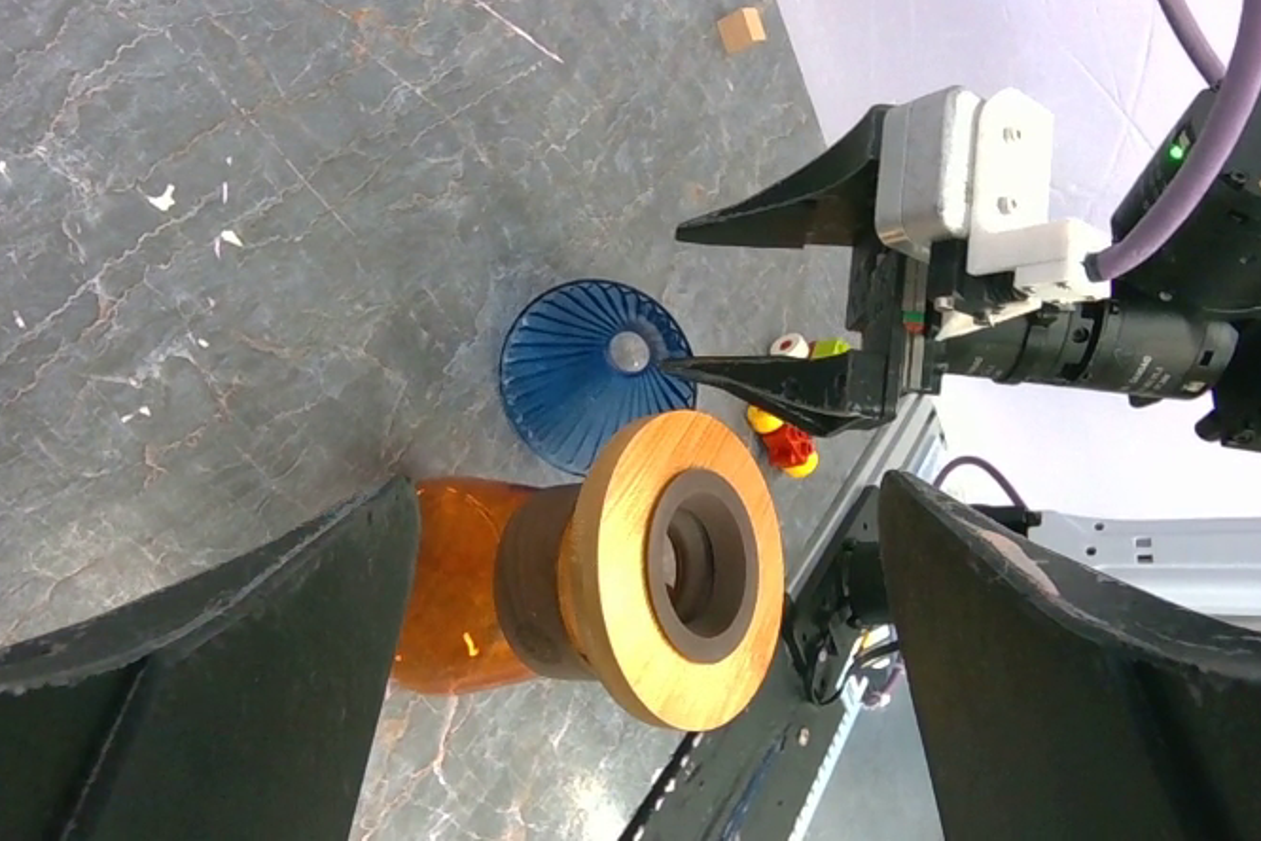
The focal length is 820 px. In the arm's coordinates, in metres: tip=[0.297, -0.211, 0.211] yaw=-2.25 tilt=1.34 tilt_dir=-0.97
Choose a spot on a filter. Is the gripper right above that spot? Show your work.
Filter: at (593, 334)
Spot straight below the gripper: (190, 569)
Offset right in the picture: about 0.136 m
Offset up in the picture: about 0.113 m
Picture right, in the arm's axes = (cos(yaw), sin(yaw)) = (cos(-2.25), sin(-2.25)) = (-0.628, -0.778)
Picture up, in the arm's axes = (-sin(yaw), cos(yaw)) = (0.778, -0.628)
Move = offset right * picture right + offset up * picture up = 0.136 * (-0.628, -0.778) + 0.113 * (0.778, -0.628) = (0.003, -0.177) m
Target = tip + move = (0.297, -0.211) + (0.003, -0.177) = (0.300, -0.388) m
Distance to move = sqrt(0.003^2 + (-0.177)^2) = 0.177 m
Lined up (within 0.02 m)? 0.177 >= 0.02, so no
